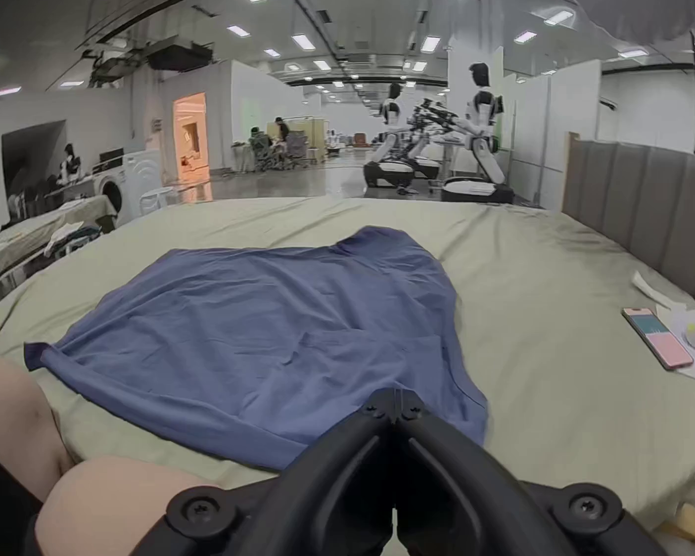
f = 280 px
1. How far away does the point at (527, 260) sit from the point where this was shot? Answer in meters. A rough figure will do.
approximately 0.5 metres
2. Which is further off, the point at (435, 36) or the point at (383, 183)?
the point at (435, 36)
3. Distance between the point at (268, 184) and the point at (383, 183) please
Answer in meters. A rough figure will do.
approximately 2.4 metres
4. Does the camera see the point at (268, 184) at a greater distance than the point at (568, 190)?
yes
